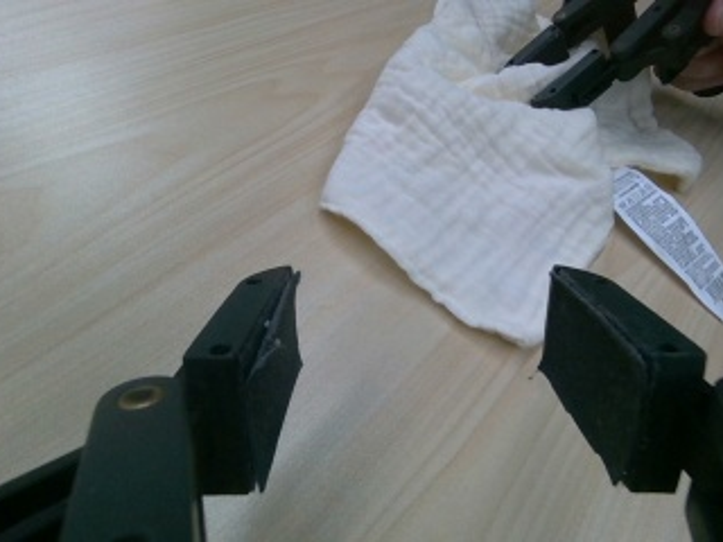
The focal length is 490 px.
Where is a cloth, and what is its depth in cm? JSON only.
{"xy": [468, 181], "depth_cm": 23.2}
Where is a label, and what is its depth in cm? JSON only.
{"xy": [651, 213], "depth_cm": 24.4}
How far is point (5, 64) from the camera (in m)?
0.22
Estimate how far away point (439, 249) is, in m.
0.21
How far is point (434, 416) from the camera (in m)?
0.16
